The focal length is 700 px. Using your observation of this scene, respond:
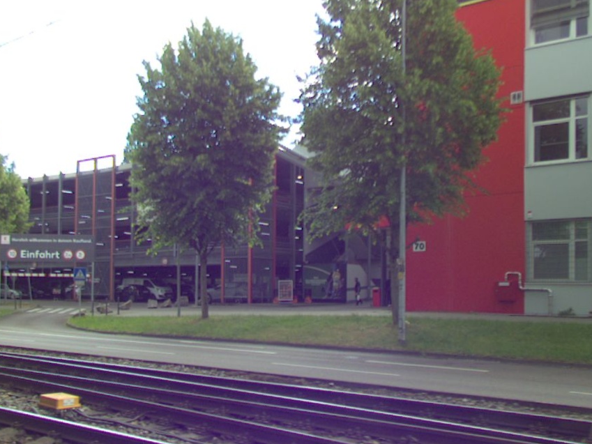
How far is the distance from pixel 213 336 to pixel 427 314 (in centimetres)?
926

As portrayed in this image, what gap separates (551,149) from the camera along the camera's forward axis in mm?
32632

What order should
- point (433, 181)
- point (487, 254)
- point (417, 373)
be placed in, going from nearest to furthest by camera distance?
point (417, 373)
point (433, 181)
point (487, 254)

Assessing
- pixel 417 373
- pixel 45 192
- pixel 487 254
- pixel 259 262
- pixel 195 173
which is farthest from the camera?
pixel 45 192

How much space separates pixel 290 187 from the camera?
5207 centimetres

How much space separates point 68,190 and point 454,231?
1853 inches

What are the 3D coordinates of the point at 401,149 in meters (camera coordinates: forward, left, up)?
(20.91, -3.05, 2.05)

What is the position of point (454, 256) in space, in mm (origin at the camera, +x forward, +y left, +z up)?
(29167, -6466, -1405)

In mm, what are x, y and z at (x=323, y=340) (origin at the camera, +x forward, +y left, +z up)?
(22489, -885, -3739)

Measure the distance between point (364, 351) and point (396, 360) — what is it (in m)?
2.60

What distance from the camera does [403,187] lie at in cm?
2353

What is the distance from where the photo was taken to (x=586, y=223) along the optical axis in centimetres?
2665

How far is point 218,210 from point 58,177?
122 ft

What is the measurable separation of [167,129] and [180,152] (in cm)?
103

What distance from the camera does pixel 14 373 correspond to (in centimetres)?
1051

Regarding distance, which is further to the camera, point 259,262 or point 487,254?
point 259,262

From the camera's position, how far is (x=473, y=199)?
28.9 metres

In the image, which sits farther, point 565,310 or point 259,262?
point 259,262

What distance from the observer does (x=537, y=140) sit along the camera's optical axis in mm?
29244

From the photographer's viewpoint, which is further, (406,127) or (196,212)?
(196,212)

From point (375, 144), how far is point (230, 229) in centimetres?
819

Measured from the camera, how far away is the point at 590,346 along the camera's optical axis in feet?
61.8

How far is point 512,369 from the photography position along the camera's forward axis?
653 inches
